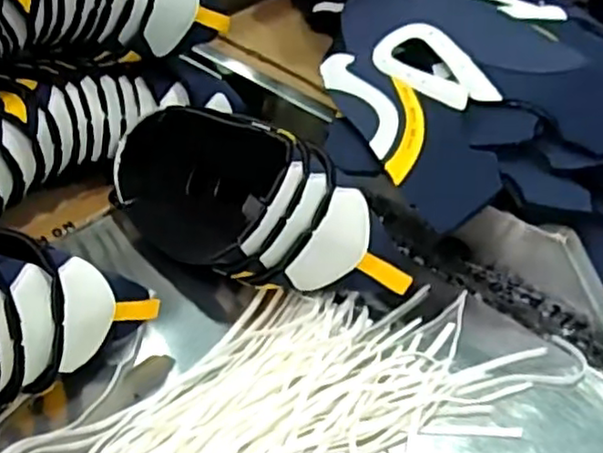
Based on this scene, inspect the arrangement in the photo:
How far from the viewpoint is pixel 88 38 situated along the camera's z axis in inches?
26.42

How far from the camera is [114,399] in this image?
549 millimetres

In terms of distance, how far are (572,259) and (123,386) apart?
0.378 m

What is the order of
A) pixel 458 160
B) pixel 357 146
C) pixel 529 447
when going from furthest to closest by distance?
pixel 357 146 → pixel 458 160 → pixel 529 447

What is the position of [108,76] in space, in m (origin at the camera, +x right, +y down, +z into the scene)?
(-0.203, -0.159, 0.698)

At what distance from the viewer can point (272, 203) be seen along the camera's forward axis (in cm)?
56.7

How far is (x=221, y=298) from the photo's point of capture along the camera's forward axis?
0.652 metres

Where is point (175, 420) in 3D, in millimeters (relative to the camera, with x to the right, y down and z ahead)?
(-96, 148, 502)

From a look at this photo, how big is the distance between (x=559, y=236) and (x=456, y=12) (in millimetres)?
243

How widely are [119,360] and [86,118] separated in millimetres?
263

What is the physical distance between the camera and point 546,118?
0.628 m

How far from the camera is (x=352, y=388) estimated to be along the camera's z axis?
1.789ft

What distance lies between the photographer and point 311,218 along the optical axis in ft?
1.844

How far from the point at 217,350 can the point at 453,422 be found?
194mm

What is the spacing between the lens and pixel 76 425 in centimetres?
52.5

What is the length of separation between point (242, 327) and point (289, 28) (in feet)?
1.596

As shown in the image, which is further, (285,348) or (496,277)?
(496,277)

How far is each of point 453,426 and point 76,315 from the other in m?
0.300

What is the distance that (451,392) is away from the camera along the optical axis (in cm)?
55.2

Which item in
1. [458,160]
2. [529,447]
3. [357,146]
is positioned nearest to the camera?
[529,447]

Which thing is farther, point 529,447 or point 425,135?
point 425,135

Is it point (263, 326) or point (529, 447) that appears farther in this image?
point (263, 326)

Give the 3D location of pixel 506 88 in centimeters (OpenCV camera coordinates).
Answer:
(17.3, -11.8, 63.9)
